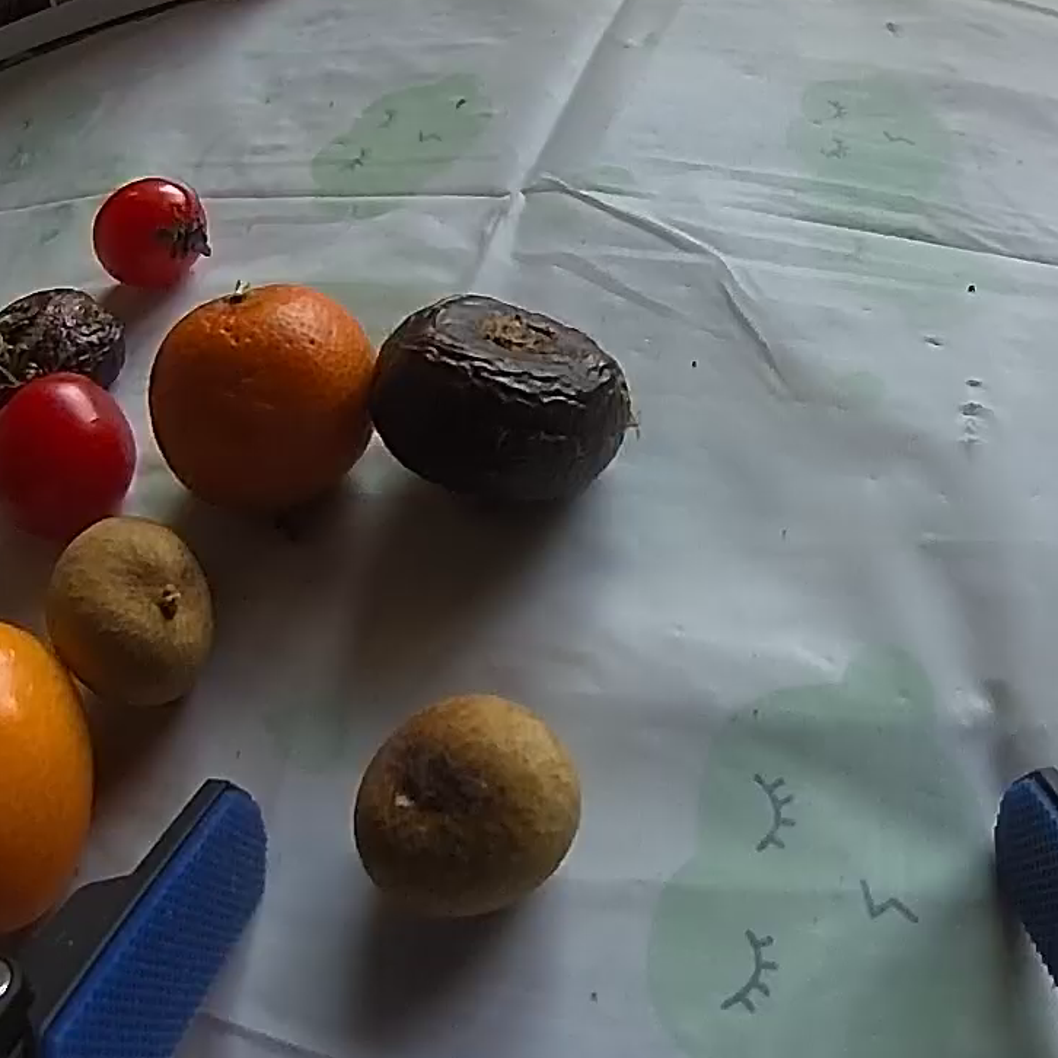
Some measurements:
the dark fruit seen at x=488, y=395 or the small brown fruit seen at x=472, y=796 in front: The small brown fruit
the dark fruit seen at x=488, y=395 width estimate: 3.9cm
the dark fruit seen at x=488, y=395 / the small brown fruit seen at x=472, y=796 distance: 5.7cm
